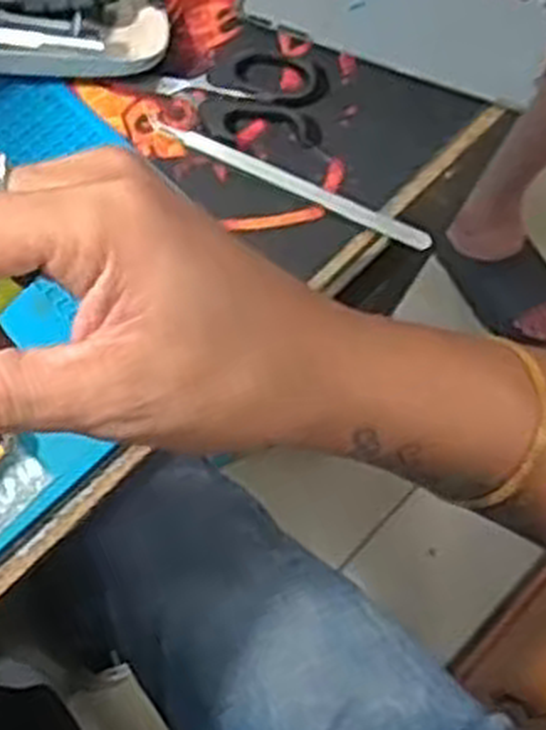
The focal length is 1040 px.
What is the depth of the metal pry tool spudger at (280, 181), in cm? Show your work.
Edge pixels: (149, 121), (431, 245)
Real size ≈ 14.9 cm
Size in the image = √((431 − 149)² + (245 − 121)²) = 308 px
Depth = focal length × real size / size in the image = 1040 × 14.9 / 308 = 50.3 cm
